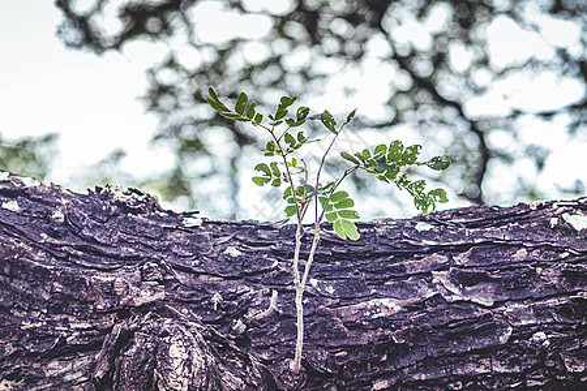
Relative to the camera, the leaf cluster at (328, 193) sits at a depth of 545 millimeters.
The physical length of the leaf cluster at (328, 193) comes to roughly 210 millimeters.
